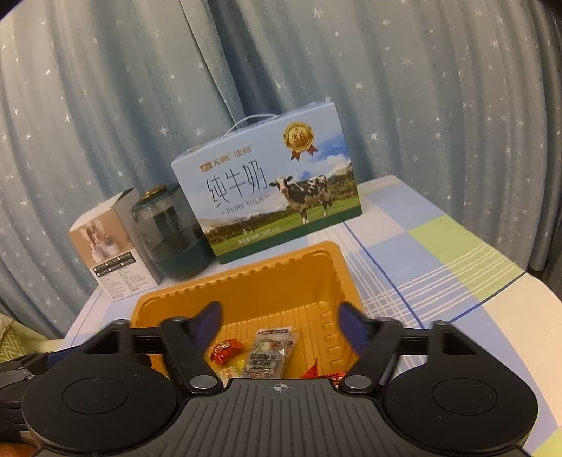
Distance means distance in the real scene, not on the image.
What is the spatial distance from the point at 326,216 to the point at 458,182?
600 millimetres

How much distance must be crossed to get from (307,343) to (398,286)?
0.129 metres

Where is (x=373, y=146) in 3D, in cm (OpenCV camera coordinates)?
(22.3, -23.2, 57.4)

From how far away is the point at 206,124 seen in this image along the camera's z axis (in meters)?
0.483

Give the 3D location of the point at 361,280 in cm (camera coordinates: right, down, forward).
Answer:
(10.4, 4.8, 32.4)

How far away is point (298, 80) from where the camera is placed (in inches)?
19.54

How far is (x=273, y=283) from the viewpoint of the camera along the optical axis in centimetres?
30.0

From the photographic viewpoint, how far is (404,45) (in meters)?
0.448

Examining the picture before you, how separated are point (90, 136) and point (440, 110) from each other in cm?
91.2

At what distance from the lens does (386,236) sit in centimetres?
37.9

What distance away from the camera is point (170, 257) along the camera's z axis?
1.417 feet

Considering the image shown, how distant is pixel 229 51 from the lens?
1.492ft

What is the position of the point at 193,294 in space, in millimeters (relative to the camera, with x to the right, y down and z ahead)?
(-108, 63, 309)

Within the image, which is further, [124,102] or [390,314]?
[124,102]

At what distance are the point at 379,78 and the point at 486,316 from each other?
1.827 feet

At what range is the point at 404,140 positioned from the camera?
0.590 meters

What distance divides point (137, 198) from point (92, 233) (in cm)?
13.7

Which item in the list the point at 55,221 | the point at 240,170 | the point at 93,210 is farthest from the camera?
the point at 55,221

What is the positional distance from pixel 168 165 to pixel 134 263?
12.21 inches

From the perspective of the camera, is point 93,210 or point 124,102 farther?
point 124,102

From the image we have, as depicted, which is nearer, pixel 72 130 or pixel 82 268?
pixel 72 130

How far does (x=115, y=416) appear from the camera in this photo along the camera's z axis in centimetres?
3.8

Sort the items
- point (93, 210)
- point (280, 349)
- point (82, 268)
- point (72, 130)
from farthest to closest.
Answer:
1. point (82, 268)
2. point (72, 130)
3. point (93, 210)
4. point (280, 349)
